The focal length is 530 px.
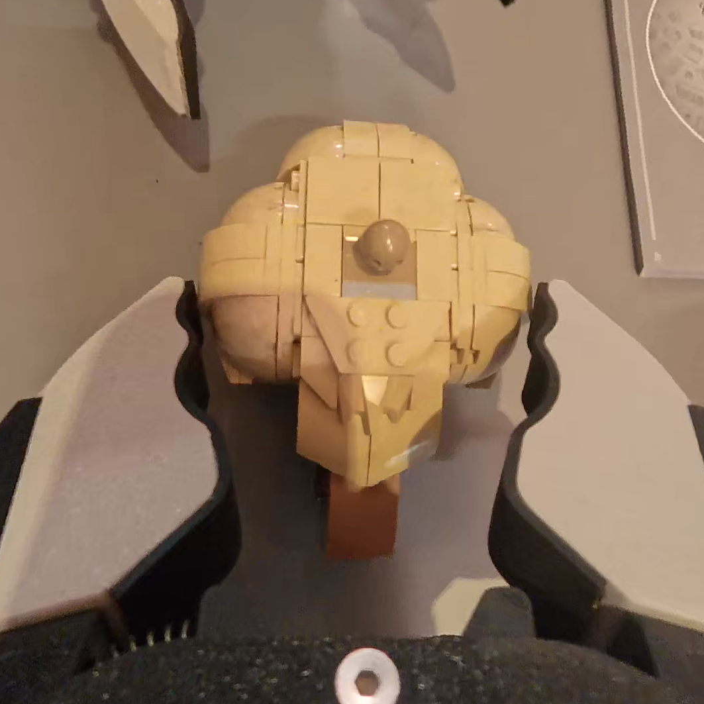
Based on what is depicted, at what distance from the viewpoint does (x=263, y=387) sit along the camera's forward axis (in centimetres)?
17.2

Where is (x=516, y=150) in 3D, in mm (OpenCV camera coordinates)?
(62, -76, 193)

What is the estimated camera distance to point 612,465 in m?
0.08

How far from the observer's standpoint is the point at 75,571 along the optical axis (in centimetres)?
6.5

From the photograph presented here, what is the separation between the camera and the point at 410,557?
6.52 inches

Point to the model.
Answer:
(363, 287)

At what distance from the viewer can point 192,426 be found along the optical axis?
8.3cm

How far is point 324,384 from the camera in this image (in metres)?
0.11

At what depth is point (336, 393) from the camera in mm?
114

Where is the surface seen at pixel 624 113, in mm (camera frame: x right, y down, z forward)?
(104, -92, 194)

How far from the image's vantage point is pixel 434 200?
117 millimetres
